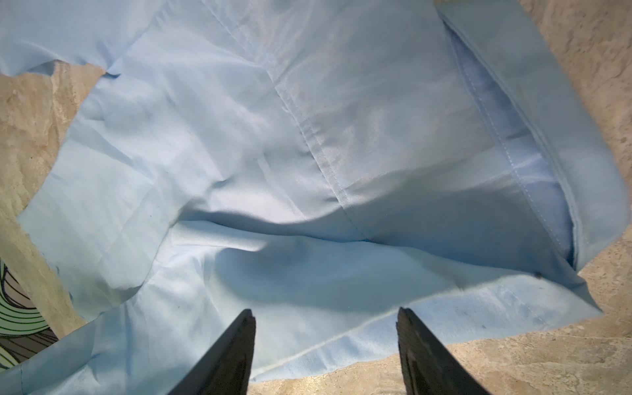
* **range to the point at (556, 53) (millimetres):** 119
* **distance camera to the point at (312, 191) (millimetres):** 185
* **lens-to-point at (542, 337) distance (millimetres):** 166
